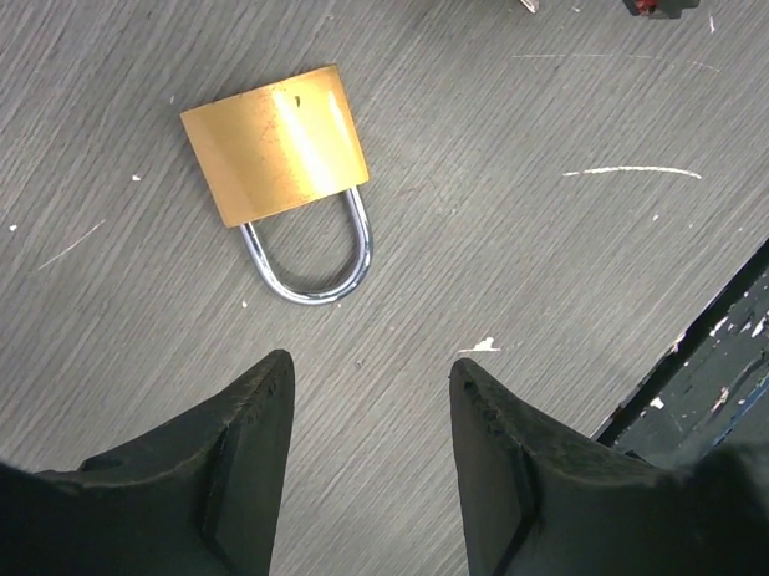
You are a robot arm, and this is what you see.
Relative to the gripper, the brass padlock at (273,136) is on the left.
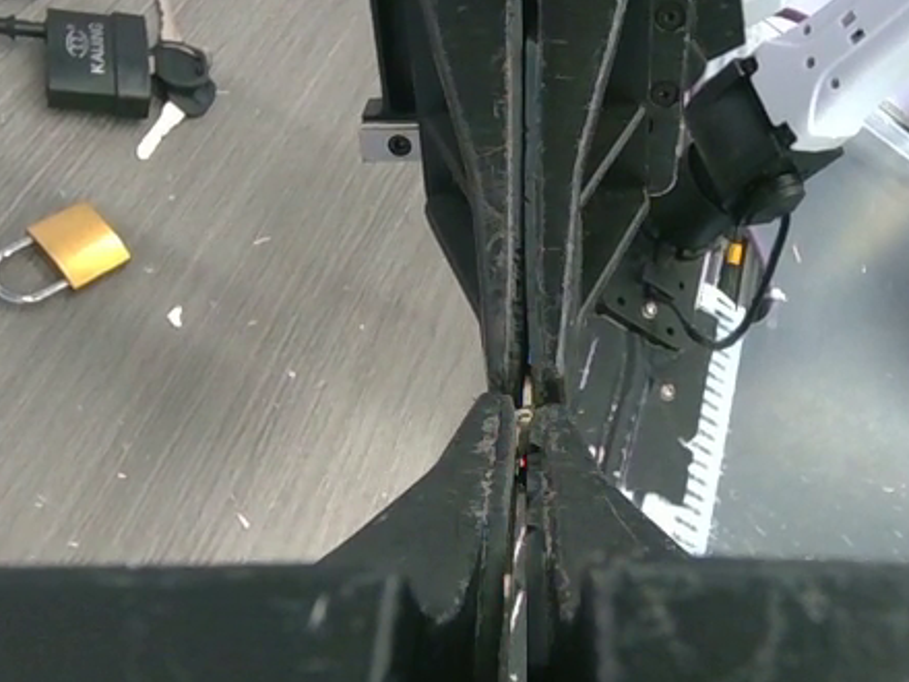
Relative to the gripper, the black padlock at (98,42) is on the left.
